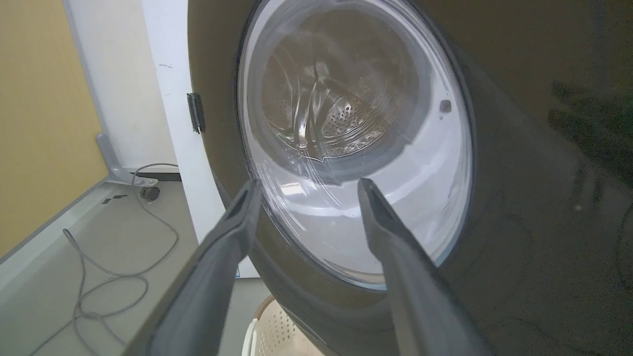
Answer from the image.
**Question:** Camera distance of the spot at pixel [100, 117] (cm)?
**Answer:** 89.7cm

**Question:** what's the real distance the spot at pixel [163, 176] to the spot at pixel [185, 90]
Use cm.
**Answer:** 81.7cm

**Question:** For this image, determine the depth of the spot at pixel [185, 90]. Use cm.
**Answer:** 38.7cm

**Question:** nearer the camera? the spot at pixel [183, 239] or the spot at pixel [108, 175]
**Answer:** The spot at pixel [183, 239]

